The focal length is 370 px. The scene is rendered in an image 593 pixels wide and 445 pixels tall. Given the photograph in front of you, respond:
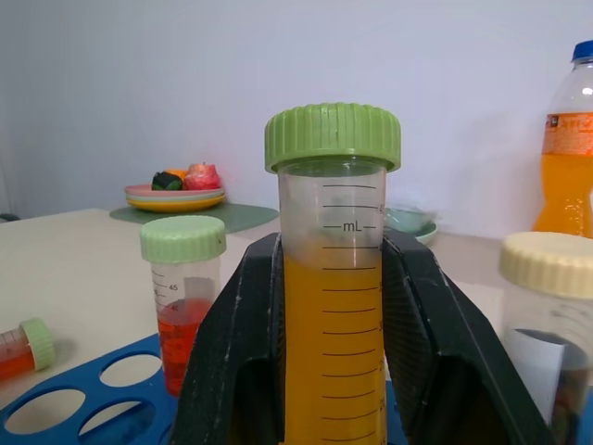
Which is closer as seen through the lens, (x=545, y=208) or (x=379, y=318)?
(x=379, y=318)

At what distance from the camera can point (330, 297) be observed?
8.2 centimetres

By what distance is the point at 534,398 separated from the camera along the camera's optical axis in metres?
0.125

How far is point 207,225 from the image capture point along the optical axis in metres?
0.155

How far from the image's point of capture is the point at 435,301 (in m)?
0.064

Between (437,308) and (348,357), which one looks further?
(348,357)

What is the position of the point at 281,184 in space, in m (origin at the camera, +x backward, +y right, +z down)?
(-0.089, -0.003, -0.009)

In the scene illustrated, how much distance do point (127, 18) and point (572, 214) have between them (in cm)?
93.2

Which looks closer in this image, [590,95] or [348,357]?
[348,357]

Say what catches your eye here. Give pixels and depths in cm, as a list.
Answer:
- yellow tube [334, 316]: 8.3 cm

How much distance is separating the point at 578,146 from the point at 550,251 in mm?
367

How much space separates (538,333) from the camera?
122 millimetres

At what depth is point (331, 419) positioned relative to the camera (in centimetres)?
8.4

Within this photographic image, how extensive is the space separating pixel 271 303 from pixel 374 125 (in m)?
0.044

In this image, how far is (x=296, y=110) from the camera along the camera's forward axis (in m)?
0.079

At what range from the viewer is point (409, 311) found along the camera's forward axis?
0.218 ft

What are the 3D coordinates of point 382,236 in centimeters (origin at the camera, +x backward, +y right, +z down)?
(-8.8, 2.2, 0.4)
